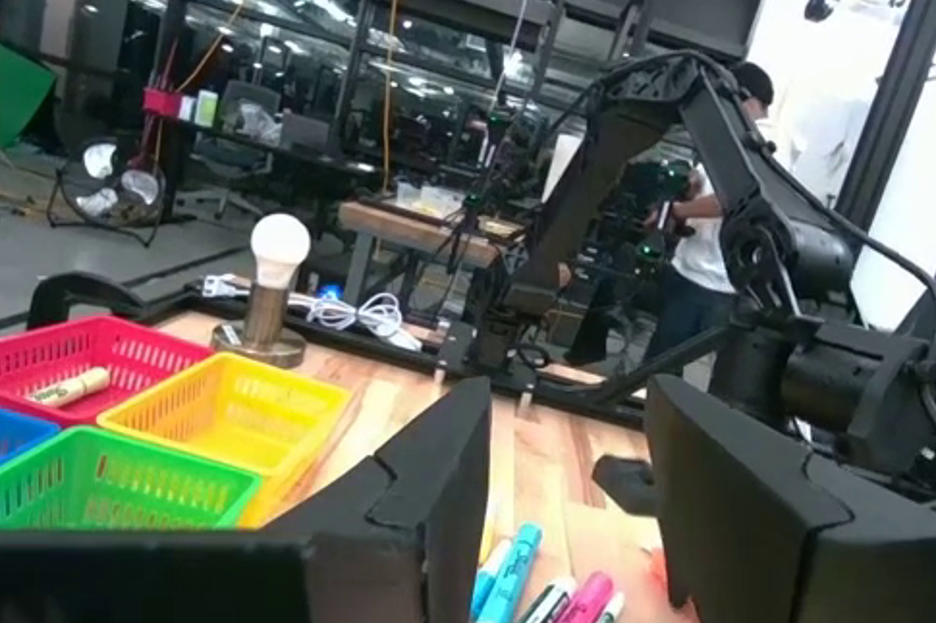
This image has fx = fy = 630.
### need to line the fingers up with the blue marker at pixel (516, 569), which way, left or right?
left

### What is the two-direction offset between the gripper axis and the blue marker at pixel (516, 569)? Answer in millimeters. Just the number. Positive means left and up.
[12, -252]

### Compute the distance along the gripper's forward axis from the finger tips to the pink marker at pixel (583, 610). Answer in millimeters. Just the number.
202

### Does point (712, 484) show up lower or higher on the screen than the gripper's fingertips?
lower

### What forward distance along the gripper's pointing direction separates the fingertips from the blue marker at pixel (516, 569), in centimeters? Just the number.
22.8

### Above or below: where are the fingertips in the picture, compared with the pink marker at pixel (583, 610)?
above

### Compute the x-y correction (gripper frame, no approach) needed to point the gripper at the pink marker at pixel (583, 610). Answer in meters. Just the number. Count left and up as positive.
[-0.030, -0.260]

